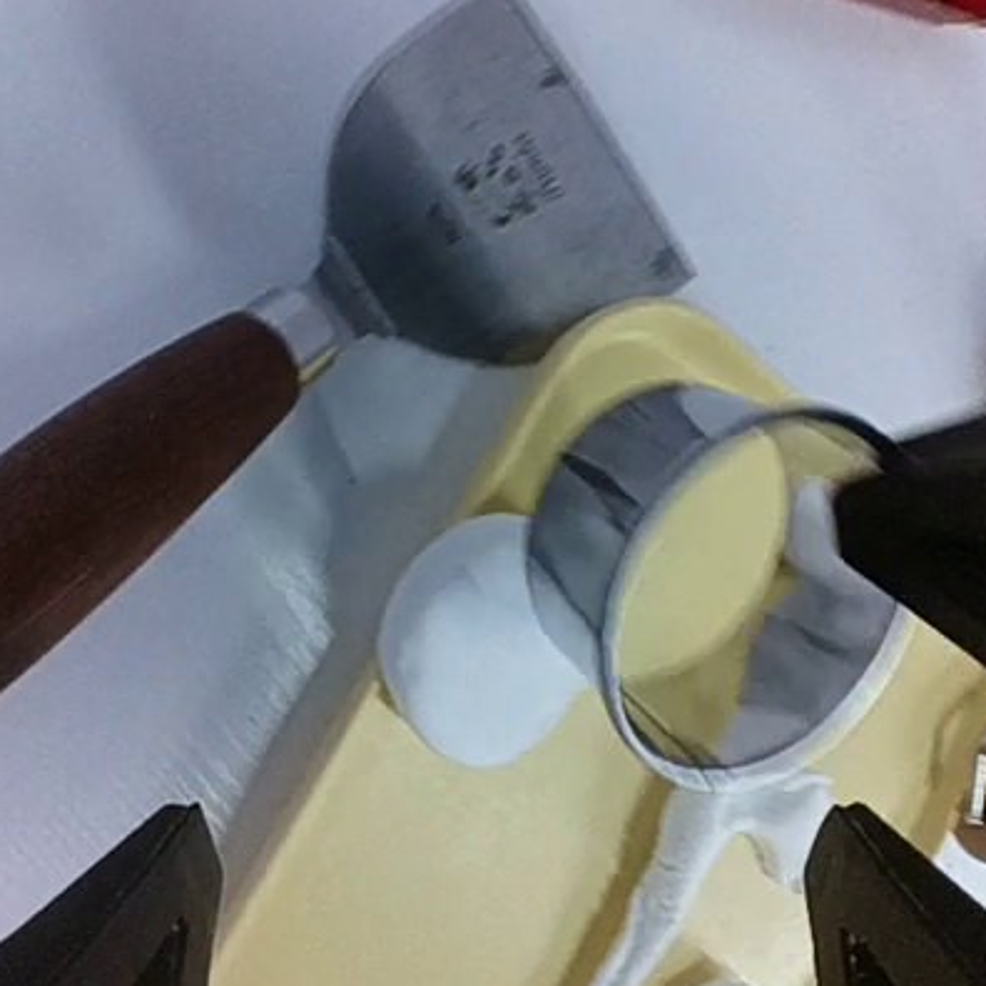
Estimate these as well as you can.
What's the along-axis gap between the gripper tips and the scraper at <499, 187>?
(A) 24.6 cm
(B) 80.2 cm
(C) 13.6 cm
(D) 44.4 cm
C
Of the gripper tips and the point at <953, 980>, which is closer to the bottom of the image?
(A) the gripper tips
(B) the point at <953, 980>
B
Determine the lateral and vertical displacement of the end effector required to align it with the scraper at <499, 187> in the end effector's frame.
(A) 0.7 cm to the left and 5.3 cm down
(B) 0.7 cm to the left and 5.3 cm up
B
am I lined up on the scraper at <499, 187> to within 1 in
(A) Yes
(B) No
B
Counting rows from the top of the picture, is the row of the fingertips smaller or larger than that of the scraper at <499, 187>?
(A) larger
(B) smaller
A
